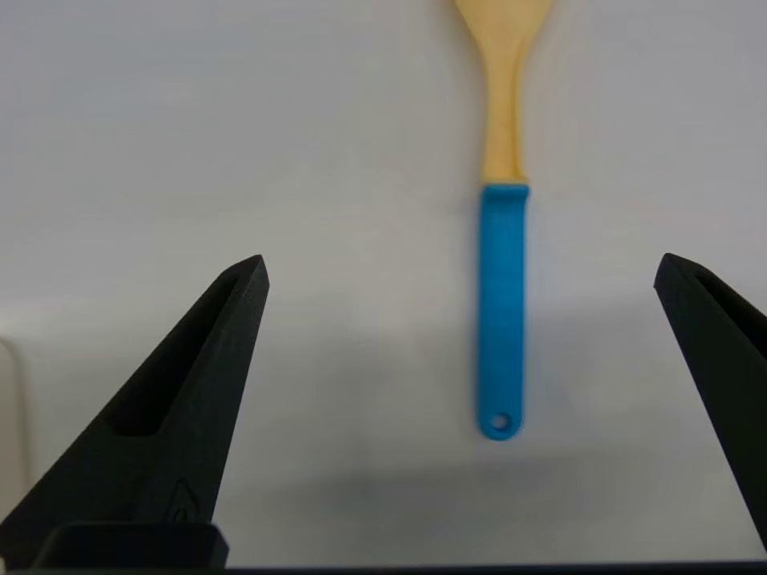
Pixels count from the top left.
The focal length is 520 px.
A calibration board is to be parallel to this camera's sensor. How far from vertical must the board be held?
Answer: approximately 83 deg
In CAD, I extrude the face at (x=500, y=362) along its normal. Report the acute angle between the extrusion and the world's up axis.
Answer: approximately 5 deg
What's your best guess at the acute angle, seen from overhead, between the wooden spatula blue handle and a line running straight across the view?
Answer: approximately 89 deg
